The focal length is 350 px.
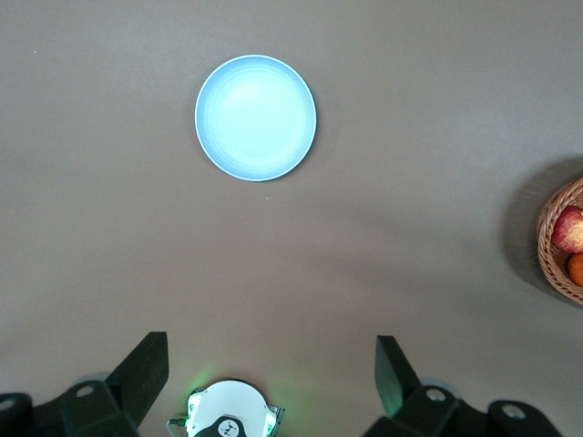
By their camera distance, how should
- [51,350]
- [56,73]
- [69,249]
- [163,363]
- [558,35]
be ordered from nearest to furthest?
[163,363]
[558,35]
[56,73]
[69,249]
[51,350]

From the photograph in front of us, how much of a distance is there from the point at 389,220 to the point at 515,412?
1.829ft

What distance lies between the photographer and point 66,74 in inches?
23.47

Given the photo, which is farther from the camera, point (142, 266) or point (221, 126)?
point (142, 266)

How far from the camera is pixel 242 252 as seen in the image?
26.08 inches

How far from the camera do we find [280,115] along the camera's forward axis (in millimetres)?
594

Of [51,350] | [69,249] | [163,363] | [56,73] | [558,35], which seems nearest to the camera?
[163,363]

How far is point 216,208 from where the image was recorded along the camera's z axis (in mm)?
644

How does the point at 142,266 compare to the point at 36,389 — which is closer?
the point at 142,266

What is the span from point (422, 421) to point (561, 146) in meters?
0.682

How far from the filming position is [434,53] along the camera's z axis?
0.568m

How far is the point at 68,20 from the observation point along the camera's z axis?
57.6cm

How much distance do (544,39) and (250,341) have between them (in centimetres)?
73.5

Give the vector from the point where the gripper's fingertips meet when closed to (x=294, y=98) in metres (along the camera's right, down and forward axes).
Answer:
(0.011, -0.267, 0.420)

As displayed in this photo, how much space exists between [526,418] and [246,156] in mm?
562

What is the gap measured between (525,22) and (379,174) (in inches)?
12.73

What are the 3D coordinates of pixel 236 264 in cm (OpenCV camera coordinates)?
(-11.0, 8.0, 66.9)

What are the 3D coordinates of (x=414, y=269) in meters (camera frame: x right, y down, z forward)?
(0.223, 0.089, 0.658)

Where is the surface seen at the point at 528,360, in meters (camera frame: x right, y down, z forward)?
(0.464, 0.273, 0.693)

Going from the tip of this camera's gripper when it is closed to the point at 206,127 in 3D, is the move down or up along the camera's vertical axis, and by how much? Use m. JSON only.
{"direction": "up", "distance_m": 0.222}

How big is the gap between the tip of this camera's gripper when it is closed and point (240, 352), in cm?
59.5

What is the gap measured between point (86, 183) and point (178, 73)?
10.30 inches

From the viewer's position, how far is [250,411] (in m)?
0.696

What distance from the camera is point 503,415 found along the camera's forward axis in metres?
0.094

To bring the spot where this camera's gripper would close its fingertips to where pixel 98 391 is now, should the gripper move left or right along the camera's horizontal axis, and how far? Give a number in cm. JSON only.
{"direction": "left", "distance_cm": 4.8}

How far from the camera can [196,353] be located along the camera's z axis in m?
0.719

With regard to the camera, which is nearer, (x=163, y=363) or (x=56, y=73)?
(x=163, y=363)
